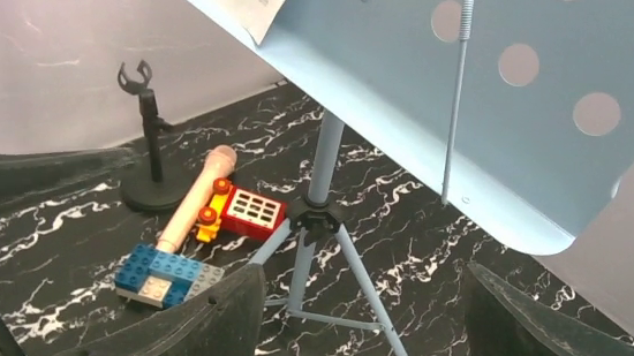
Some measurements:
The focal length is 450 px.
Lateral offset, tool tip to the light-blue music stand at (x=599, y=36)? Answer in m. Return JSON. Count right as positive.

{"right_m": 0.101}

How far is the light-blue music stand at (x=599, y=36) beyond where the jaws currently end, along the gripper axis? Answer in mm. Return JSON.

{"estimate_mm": 101}

